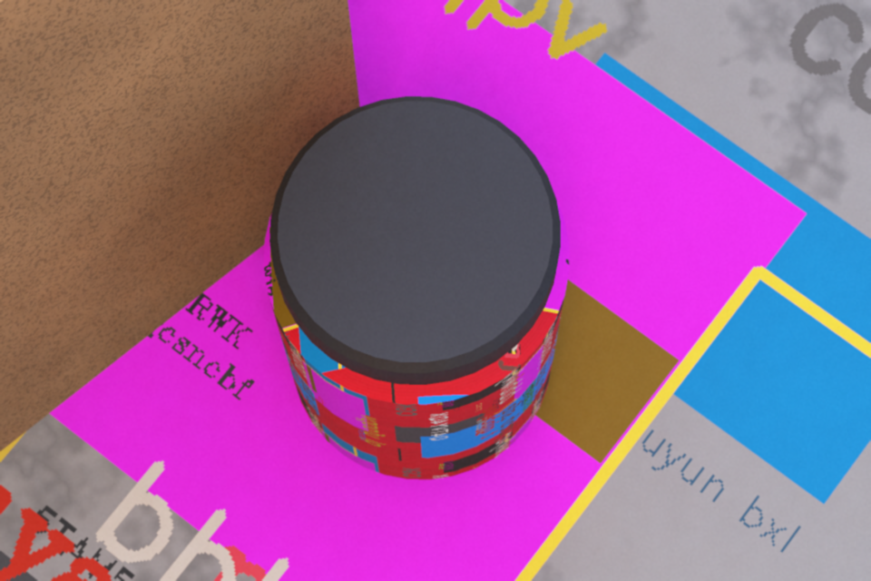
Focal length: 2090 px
depth of the jar at <417, 284> (mm): 475
depth of the point at <508, 253> (mm): 477
depth of the point at <63, 556> (mm): 574
depth of the point at <673, 547> (mm): 574
depth of the point at <64, 224> (mm): 486
depth of the point at <345, 307> (mm): 474
